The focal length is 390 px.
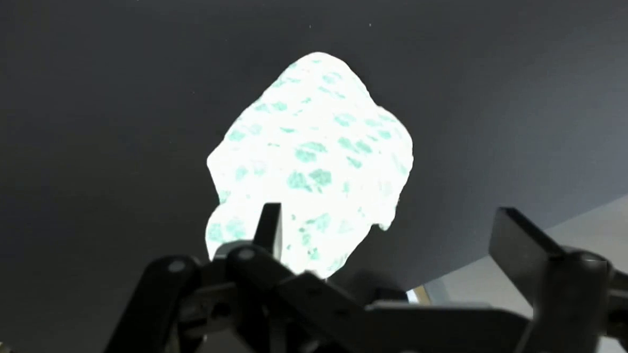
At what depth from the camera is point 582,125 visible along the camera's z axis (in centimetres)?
42.0

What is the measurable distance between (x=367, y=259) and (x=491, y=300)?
27.8cm

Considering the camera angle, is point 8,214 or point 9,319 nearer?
point 8,214

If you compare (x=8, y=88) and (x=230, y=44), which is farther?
(x=8, y=88)

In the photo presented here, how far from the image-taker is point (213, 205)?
1.586ft

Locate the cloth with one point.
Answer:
[314,152]

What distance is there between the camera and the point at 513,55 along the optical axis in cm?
38.1

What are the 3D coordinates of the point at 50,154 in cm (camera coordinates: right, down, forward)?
(-30.2, -2.5, 44.9)

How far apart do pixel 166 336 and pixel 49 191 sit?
488 mm

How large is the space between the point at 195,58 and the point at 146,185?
0.569 feet

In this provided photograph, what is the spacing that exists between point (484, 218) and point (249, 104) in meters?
0.319

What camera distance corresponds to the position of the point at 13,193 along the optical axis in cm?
47.9

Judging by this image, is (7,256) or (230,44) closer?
(230,44)

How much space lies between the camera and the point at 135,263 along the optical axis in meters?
0.537

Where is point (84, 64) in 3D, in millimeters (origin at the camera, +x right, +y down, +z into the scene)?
(-230, -113, 393)

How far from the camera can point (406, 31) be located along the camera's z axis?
1.216 ft

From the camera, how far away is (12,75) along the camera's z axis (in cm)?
40.1

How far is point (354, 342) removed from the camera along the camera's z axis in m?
0.074
